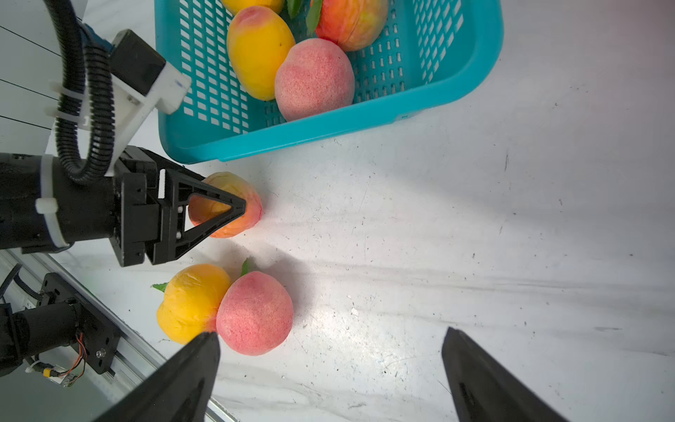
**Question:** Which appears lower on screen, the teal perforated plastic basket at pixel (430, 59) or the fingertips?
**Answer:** the fingertips

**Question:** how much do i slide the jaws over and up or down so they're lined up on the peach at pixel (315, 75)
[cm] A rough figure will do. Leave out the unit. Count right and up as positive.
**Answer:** -2, +9

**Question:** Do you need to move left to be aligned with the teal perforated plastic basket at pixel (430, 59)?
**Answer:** no

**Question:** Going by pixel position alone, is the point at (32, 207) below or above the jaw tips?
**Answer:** above

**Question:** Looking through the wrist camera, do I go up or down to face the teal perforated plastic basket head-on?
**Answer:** up

